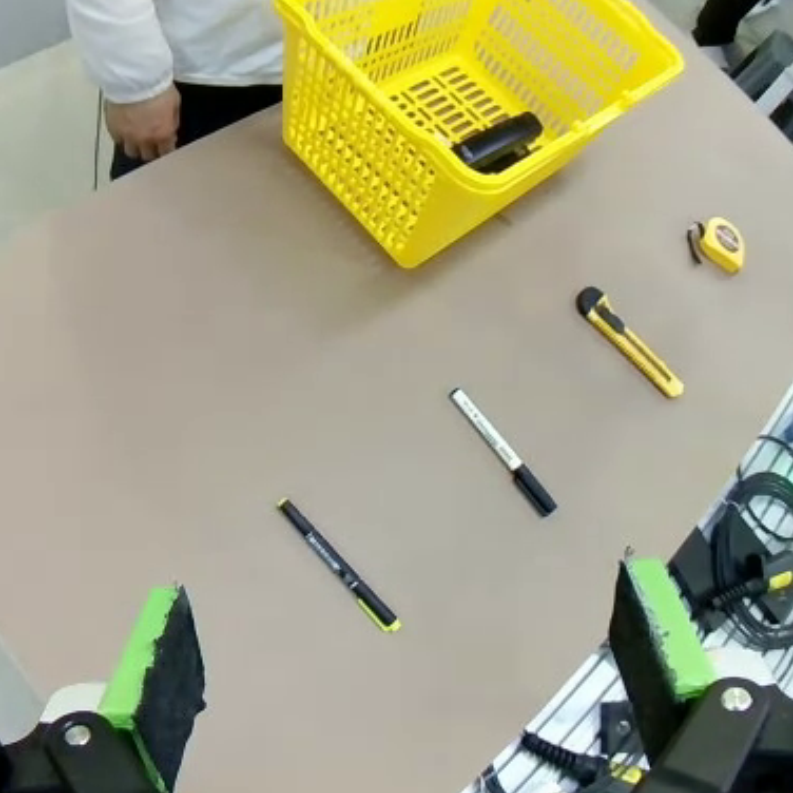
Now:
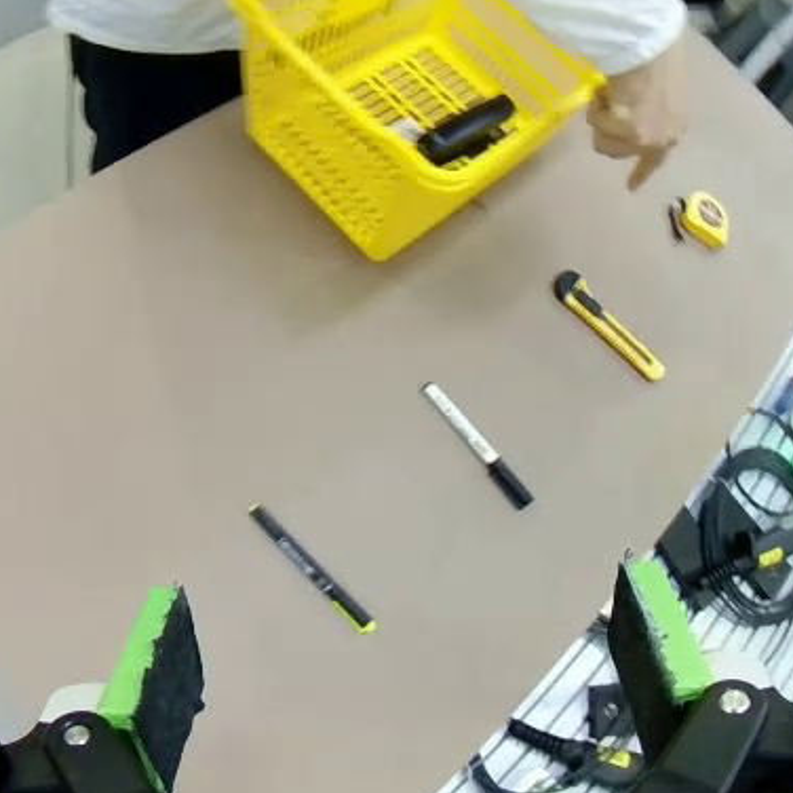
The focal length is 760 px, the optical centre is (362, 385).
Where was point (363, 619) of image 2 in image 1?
[388, 617]
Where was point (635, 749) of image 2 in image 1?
[645, 766]
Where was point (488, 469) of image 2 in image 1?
[512, 475]
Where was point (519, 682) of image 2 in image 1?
[535, 688]
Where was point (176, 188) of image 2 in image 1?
[209, 190]
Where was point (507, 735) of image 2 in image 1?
[520, 747]
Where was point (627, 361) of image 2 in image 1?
[647, 377]
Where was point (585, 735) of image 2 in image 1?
[597, 750]
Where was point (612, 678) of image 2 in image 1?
[623, 693]
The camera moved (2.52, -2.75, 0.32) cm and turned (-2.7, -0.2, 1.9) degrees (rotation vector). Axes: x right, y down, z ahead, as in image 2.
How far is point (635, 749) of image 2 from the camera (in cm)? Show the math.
In image 1: (645, 766)
Lens distortion: too large to triangulate
Depth ≈ 71.8 cm
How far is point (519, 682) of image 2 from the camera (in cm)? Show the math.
In image 1: (535, 688)
Lens distortion: too large to triangulate
Depth ≈ 59.7 cm
